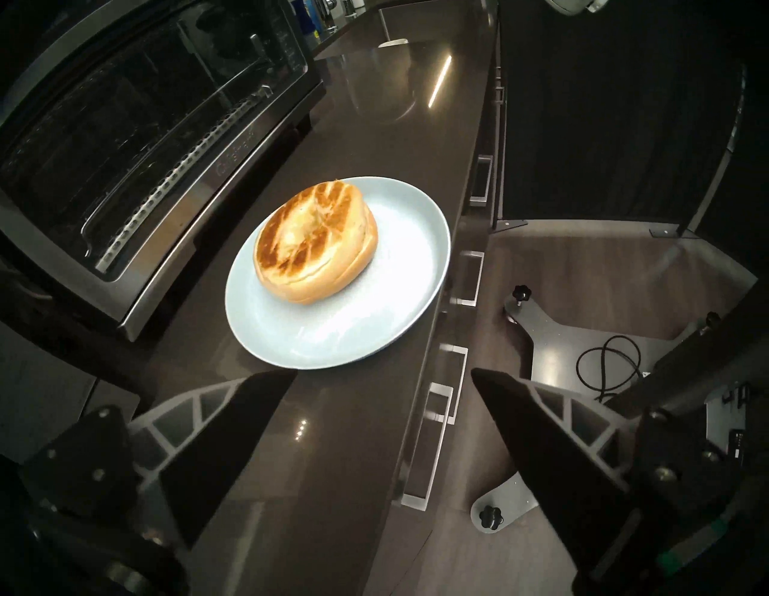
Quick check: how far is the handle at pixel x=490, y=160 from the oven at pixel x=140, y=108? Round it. 45 cm.
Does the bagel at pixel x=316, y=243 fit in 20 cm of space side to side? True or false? True.
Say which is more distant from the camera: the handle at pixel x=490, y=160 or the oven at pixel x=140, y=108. The handle.
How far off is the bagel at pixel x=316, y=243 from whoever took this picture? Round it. 20 cm.
